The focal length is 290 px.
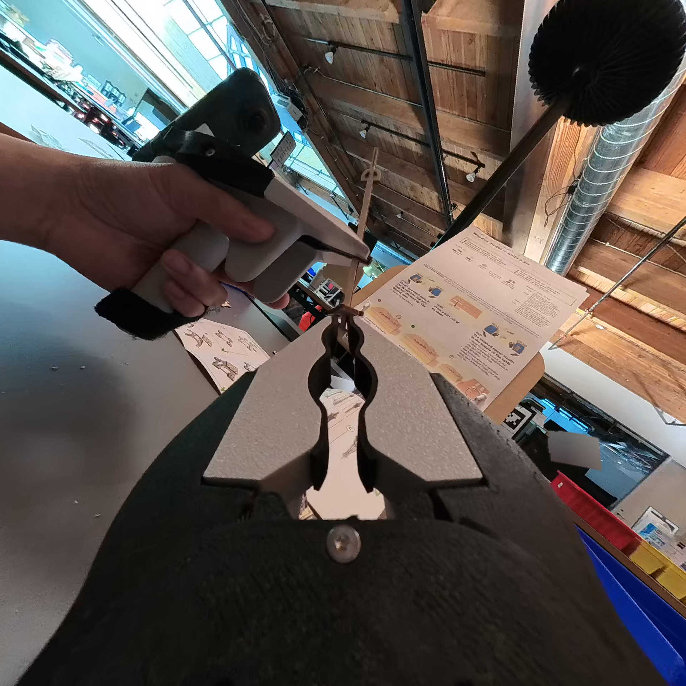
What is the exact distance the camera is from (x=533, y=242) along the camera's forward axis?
11.785 ft

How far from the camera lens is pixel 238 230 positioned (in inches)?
6.03

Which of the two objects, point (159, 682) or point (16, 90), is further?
point (16, 90)

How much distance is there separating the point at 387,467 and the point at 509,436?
8.874 ft

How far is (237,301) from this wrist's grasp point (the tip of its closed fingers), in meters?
0.54

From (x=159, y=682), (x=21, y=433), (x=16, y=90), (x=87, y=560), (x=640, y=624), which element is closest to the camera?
(x=159, y=682)

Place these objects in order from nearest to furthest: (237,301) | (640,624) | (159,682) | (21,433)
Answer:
1. (159,682)
2. (21,433)
3. (640,624)
4. (237,301)

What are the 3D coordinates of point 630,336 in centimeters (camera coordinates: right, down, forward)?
(432.2, -10.5, 433.3)

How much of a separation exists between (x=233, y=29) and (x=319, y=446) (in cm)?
672.3

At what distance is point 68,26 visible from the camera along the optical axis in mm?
3865

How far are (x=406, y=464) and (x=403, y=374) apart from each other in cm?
3.3

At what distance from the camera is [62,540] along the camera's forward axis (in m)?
0.12

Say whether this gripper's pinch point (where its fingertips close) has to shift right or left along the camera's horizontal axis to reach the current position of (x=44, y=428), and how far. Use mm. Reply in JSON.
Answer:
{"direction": "left", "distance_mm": 157}

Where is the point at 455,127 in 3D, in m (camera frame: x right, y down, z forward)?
(1.383, -2.645, 3.530)

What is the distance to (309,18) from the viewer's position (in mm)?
3745

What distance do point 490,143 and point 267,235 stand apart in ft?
13.89

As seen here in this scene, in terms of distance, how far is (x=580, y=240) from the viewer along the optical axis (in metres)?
2.78

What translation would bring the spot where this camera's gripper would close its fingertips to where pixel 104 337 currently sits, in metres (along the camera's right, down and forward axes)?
(-0.201, 0.010, 0.090)

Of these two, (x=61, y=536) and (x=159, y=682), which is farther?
(x=61, y=536)

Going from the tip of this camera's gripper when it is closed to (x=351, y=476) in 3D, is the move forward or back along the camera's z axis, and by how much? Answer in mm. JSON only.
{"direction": "forward", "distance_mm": 121}

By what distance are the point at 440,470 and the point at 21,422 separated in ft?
0.67

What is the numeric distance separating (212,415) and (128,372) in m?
0.20

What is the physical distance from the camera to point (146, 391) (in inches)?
8.78

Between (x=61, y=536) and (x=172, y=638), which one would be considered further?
(x=61, y=536)

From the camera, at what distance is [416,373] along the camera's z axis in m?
0.09

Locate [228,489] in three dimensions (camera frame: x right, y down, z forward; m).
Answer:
(-0.024, 0.031, 0.062)

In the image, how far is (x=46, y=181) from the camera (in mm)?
146
